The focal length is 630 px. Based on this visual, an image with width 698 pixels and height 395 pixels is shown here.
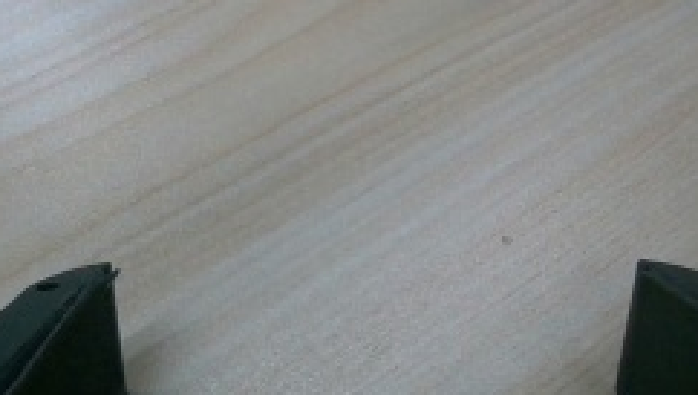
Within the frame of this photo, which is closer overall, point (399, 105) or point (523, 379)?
point (523, 379)

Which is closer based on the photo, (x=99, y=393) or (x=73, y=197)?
(x=99, y=393)

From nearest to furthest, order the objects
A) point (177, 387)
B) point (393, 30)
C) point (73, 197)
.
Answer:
point (177, 387), point (73, 197), point (393, 30)

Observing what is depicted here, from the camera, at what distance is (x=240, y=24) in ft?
0.49

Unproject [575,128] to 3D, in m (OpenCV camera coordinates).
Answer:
(0.047, -0.014, 0.135)

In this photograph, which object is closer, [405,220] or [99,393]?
[99,393]

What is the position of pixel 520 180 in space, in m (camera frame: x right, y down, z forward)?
(0.034, -0.003, 0.127)

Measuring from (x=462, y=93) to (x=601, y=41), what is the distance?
0.123 ft

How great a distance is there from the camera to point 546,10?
155mm

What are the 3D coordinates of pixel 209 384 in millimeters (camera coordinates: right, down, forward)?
(-23, 31, 101)

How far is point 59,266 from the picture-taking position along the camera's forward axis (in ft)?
0.37

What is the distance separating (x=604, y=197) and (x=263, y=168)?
6.7 cm

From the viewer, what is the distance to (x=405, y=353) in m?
0.11

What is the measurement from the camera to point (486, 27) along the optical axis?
15.1 cm

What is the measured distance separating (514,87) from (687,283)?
0.231 ft

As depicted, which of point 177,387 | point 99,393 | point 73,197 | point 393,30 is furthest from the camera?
point 393,30

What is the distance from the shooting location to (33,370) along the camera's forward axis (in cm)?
6.4

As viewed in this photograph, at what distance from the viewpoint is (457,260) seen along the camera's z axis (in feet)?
0.38

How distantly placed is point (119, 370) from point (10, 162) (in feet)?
0.20

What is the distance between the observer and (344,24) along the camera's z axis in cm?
15.0

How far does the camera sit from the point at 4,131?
0.13 m

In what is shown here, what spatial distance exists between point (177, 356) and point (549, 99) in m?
0.09

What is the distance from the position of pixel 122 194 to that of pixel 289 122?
0.122 ft
